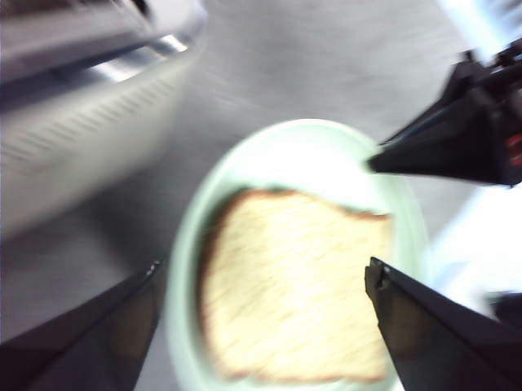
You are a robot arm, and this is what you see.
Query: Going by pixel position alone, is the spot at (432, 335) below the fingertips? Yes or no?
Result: yes
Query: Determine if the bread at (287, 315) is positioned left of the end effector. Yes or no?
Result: no
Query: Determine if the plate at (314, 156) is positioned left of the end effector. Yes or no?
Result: no
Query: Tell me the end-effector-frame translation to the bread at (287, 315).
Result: right: 0.012 m, down: 0.071 m, forward: 0.065 m
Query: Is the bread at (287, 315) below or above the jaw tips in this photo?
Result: below
